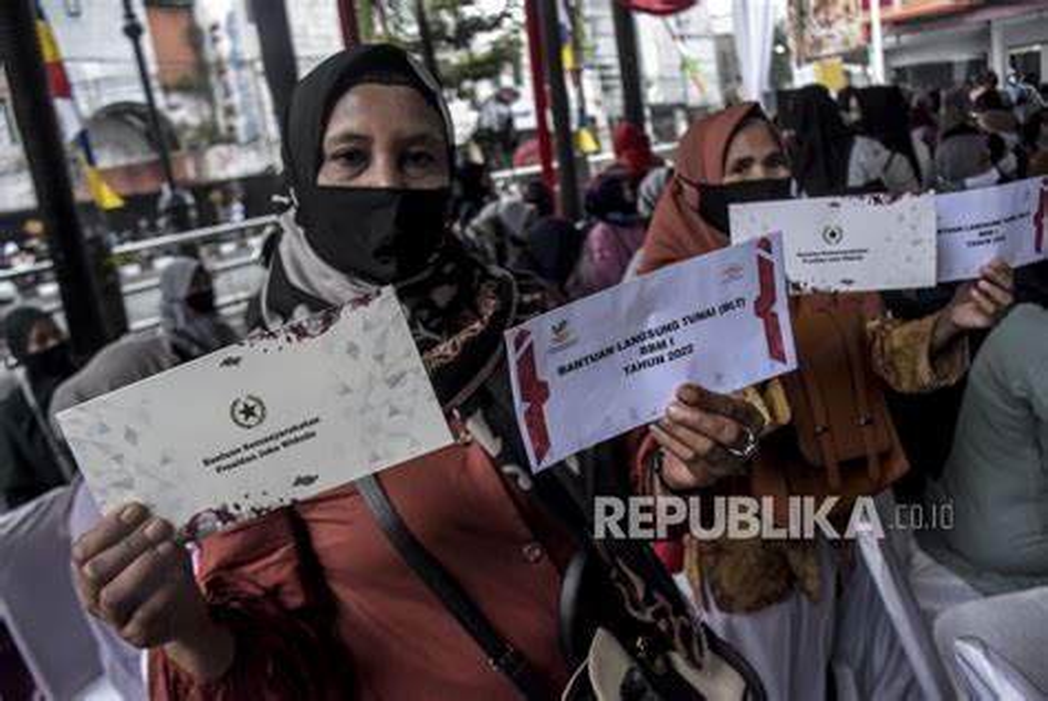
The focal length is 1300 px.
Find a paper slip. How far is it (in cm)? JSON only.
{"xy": [262, 421], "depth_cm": 98.2}
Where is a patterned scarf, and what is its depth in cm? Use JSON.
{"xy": [427, 304], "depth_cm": 122.7}
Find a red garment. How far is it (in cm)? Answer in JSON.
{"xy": [372, 598], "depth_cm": 115.5}
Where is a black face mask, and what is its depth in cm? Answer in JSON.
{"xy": [376, 228], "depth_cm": 117.1}
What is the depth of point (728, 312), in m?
1.095
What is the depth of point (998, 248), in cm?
142.5
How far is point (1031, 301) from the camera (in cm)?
157.3
